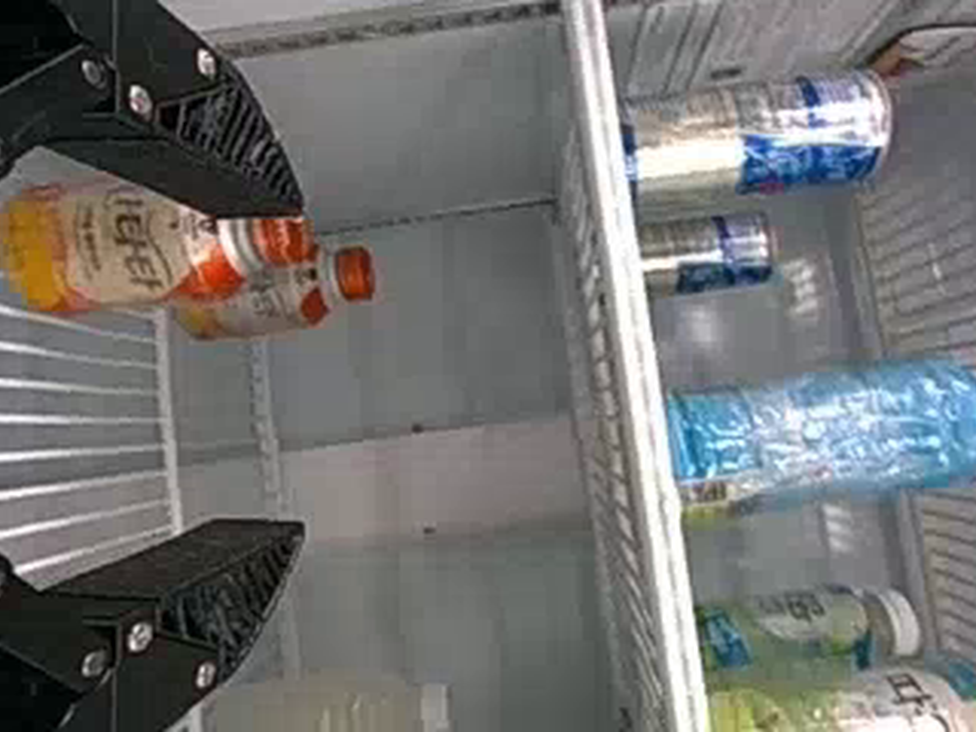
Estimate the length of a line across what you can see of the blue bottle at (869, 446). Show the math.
True size ≈ 5.8 cm
Endpoints: (858, 369), (876, 493)
Size in the image = √((876 - 858)² + (493 - 369)²) = 125 px
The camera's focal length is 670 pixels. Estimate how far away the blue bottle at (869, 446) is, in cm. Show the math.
Distance from the camera = focal length · true size / size in the image = 670 · 5.8 / 125 = 31.1 cm
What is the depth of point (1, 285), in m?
0.317
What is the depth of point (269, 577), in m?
0.164
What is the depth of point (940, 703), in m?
0.301
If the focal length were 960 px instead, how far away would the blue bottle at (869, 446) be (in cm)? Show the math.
Distance from the camera = focal length · true size / size in the image = 960 · 5.8 / 125 = 44.5 cm
